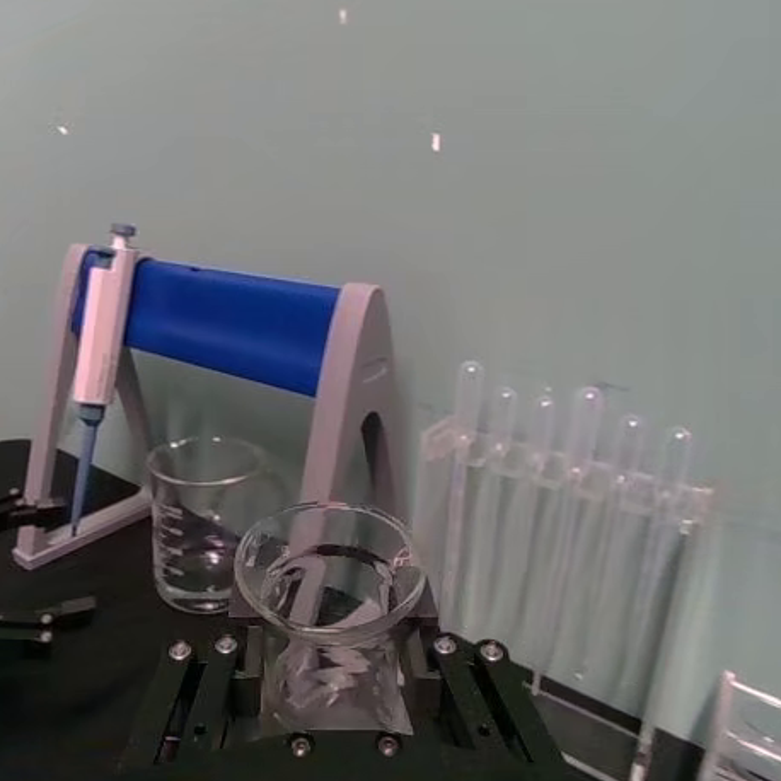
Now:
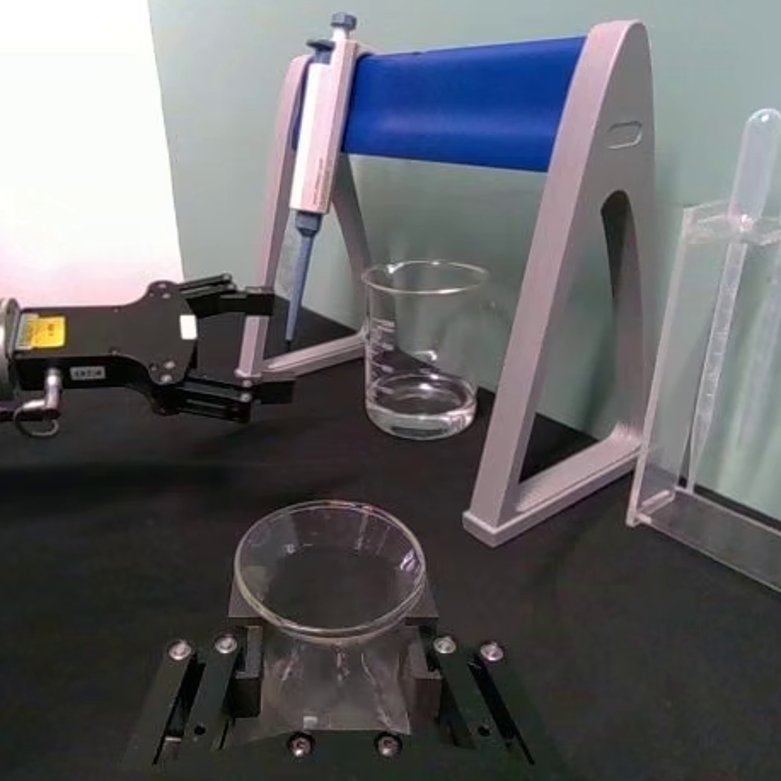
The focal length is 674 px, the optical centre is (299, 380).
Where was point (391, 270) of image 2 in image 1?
[173, 447]
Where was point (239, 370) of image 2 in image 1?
[18, 551]
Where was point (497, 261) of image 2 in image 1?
[274, 441]
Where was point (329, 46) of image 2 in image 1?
[110, 254]
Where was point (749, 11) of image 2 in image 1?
[452, 270]
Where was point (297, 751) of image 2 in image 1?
on the gripper
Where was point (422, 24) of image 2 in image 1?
[193, 222]
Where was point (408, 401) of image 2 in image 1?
[196, 573]
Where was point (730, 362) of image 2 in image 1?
[463, 537]
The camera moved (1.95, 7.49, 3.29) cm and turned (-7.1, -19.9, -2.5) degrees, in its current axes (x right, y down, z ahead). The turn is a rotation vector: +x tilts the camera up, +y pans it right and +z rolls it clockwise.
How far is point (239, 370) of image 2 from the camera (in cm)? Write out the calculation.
In image 1: (18, 551)
Lens distortion: small
Corrected for the turn = (18, 551) rotated by (7.1, 19.9, 2.5) degrees = (265, 448)
Parallax in y = 448 - 370 = 78 px
Pixels from centre = 448 - 380 = 68 px
Depth = (focal length * move down - pixels from centre * move ahead) / parallax = (674 * 7.49 - 68 * 3.29) / 78 = (5048.26 - 223.72) / 78 = 4824.54 / 78 = 61.9 cm
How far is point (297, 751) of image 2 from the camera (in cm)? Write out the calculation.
In image 1: it moves with the camera, so can't triangulate
Depth ≈ 10.2 cm
